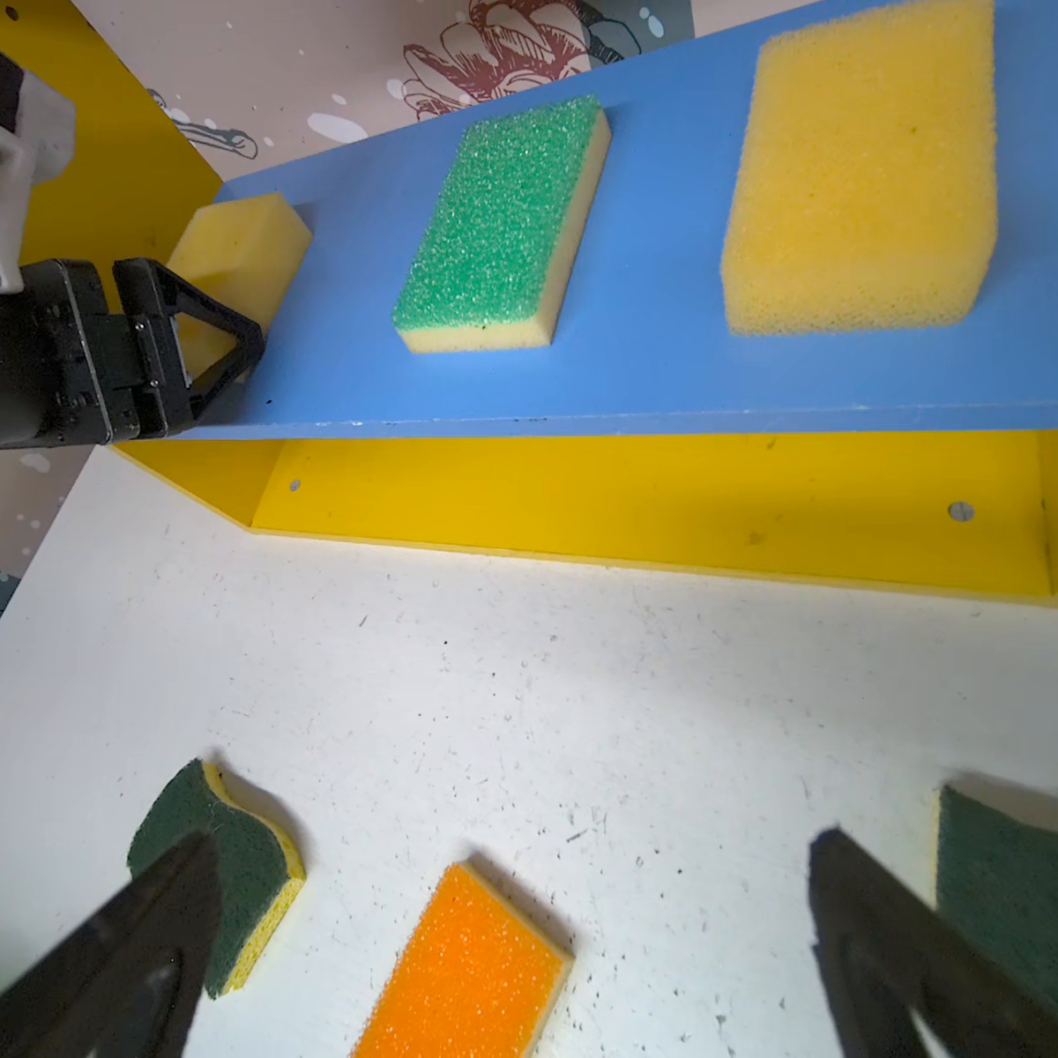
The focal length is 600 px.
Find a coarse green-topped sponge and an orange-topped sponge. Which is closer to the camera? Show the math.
Coarse green-topped sponge: pixel (490, 270), depth ≈ 23.9 cm
Orange-topped sponge: pixel (478, 975), depth ≈ 26.6 cm
Depths: 23.9 < 26.6
Answer: coarse green-topped sponge
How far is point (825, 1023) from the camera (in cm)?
23.1
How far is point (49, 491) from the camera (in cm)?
66.0
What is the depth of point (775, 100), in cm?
20.4
